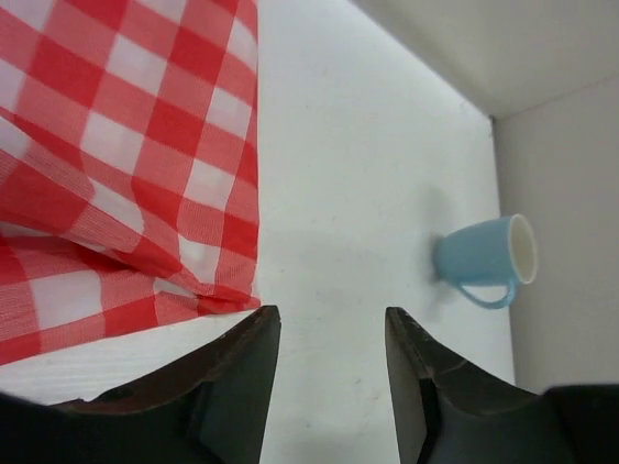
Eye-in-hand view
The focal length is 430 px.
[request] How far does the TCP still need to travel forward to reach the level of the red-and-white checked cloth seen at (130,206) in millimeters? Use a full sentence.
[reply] The axial distance from the jaws to the red-and-white checked cloth is 95 millimetres.
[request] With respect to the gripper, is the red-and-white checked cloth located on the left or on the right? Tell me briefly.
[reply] The red-and-white checked cloth lies to the gripper's left.
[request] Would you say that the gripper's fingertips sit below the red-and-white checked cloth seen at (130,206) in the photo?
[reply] Yes.
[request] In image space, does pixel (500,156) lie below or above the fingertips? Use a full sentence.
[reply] Pixel (500,156) appears above the fingertips in the picture.
